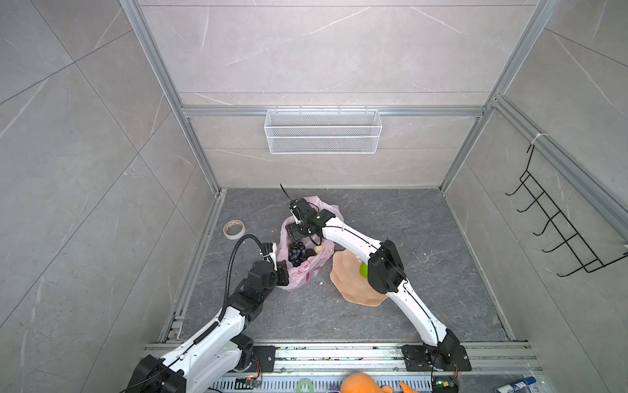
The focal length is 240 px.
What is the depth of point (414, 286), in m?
0.909
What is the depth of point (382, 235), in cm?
104.9
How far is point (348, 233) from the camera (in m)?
0.689
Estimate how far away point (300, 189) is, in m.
1.229
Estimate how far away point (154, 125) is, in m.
0.809
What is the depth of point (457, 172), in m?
1.158
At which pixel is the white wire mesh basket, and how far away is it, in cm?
(289, 134), 95.5 cm
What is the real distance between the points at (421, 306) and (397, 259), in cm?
14.7
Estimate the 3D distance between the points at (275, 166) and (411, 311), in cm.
85.0
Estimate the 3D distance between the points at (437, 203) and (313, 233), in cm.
74.1
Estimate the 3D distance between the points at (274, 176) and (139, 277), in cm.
68.5
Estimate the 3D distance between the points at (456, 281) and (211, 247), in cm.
100.5
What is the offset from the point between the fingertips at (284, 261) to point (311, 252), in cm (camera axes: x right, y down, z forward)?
9.5, -1.7, 9.5
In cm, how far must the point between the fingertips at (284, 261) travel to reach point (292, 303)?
15.5
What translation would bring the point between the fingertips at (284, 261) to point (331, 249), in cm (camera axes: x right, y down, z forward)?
16.9, -3.8, 2.9
